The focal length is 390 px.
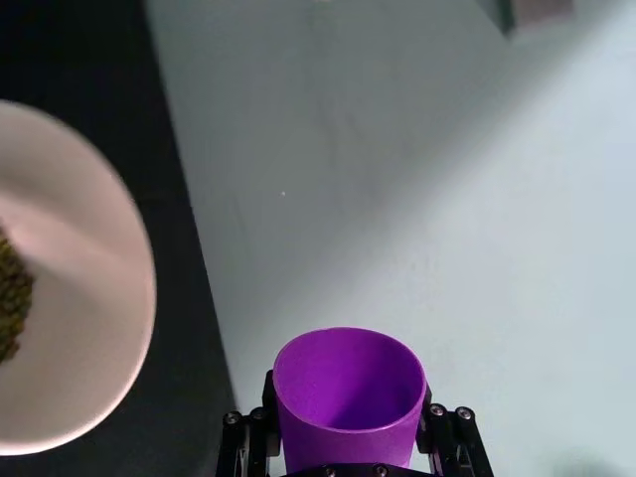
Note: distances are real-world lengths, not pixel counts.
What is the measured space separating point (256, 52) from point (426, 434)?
72.7 centimetres

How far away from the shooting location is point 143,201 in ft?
1.169

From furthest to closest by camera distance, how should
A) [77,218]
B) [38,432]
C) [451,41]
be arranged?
[451,41] > [77,218] > [38,432]

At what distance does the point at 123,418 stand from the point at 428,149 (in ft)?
1.985

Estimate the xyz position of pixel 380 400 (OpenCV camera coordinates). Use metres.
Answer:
(0.026, 0.067, 0.162)

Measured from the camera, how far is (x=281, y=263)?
751 millimetres

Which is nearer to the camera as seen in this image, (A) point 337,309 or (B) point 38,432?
(B) point 38,432

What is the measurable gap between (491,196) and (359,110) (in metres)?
0.279

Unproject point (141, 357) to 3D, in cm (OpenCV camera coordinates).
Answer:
(-8.9, 6.0, 19.6)

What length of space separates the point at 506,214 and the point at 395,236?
7.77 inches

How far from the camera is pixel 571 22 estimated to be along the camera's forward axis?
64.9cm

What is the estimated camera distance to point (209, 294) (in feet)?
1.437

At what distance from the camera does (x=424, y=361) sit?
2.393 ft

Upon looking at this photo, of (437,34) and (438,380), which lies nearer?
(437,34)

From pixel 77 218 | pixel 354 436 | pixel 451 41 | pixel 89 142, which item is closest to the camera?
pixel 354 436

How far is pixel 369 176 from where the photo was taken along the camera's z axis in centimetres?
71.1

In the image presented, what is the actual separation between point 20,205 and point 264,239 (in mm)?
558

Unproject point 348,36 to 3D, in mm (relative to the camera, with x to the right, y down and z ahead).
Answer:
(55, -361, 692)

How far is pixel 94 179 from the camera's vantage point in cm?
19.5

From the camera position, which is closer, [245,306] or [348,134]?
[348,134]

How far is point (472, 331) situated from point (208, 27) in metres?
0.746

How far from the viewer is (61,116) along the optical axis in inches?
11.07

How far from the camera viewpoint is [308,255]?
0.741 meters
